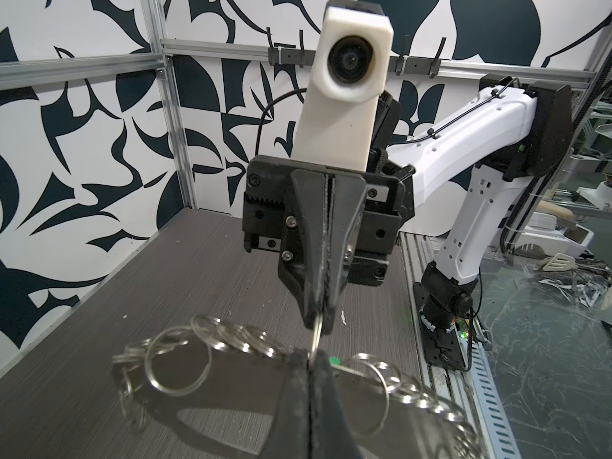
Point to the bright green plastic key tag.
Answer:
(334, 362)

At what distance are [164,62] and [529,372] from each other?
1.07m

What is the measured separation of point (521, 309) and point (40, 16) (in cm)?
110.7

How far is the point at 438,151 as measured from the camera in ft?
0.92

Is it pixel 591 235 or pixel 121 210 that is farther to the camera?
pixel 591 235

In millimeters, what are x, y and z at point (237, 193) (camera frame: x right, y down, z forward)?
(-235, -119, 894)

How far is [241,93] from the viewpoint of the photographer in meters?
0.72

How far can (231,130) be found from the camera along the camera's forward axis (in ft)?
2.56

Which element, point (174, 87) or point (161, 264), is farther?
point (174, 87)

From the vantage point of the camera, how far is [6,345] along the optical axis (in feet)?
1.58

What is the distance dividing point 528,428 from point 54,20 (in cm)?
104.4

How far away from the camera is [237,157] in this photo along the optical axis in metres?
0.82

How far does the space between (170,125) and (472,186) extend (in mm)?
811

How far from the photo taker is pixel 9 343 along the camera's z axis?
1.599ft

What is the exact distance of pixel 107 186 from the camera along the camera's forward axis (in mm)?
629

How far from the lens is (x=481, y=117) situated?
0.952ft

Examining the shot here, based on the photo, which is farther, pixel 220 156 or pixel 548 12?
pixel 220 156

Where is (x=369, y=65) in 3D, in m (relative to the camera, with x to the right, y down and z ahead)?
(0.030, -0.074, 0.123)
